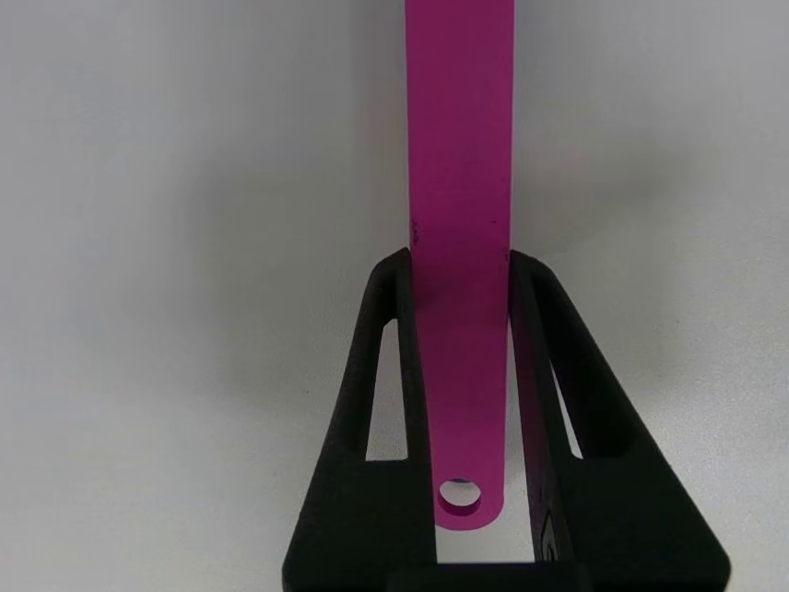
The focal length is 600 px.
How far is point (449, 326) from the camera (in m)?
0.117
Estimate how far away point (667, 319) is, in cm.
13.3
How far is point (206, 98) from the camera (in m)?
0.126
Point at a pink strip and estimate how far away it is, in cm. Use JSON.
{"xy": [460, 153], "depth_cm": 10.6}
